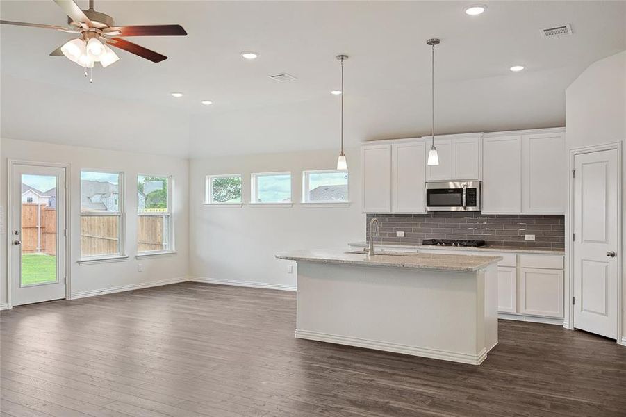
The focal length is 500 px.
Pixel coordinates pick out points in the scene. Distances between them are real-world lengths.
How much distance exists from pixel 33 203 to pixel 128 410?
5060 mm

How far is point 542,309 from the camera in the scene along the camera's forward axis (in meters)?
6.16

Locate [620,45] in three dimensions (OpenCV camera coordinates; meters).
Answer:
(2.97, -1.57, 4.84)

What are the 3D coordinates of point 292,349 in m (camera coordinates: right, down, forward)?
(-0.21, 1.39, 4.97)

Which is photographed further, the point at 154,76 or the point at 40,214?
the point at 40,214

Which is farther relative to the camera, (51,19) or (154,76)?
(154,76)

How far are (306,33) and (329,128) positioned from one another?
3.37 m

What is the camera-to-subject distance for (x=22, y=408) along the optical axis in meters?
3.49

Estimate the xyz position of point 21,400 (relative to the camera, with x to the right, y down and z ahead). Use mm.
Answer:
(-2108, 1391, 3629)

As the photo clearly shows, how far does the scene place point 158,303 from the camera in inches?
295

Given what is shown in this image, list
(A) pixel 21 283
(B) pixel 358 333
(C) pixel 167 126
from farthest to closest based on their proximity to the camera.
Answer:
(C) pixel 167 126, (A) pixel 21 283, (B) pixel 358 333

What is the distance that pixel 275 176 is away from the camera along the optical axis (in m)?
9.19

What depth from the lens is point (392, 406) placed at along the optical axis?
3.49 metres

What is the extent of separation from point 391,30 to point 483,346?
118 inches

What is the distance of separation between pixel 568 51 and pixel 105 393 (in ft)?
17.1

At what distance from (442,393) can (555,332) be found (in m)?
2.64

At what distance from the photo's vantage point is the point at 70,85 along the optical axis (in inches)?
262

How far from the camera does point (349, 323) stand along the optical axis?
5.08 meters

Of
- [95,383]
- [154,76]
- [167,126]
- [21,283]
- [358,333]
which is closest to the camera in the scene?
[95,383]

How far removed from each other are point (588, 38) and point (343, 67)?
241 centimetres

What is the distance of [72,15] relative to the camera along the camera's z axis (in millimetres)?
3205

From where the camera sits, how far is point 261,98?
23.6 ft

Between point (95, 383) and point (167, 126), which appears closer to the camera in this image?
point (95, 383)
